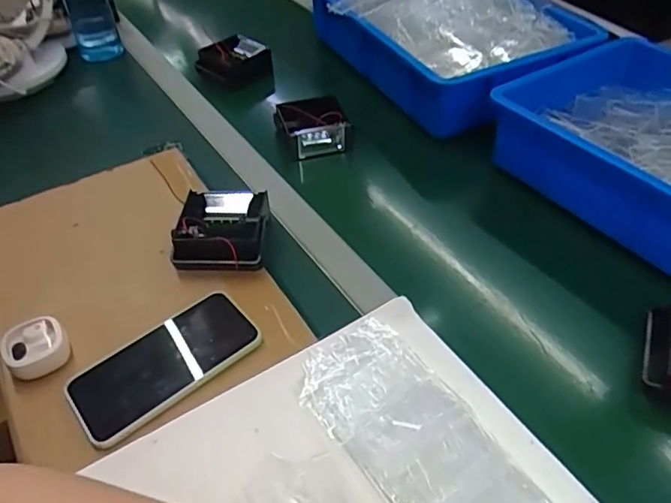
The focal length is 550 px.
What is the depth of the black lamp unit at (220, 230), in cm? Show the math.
Opposite edges: (171, 231), (264, 231)
Physical size across the view ≈ 9.4 cm
Apparent size = 264 − 171 = 93 px
Distance = focal length × physical size / apparent size = 550 × 9.4 / 93 = 55.6 cm
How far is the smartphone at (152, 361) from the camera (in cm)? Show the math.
Opposite edges: (78, 420), (242, 312)
Physical size across the view ≈ 16.6 cm
Apparent size = √((242 − 78)² + (420 − 312)²) = 196 px
Distance = focal length × physical size / apparent size = 550 × 16.6 / 196 = 46.6 cm
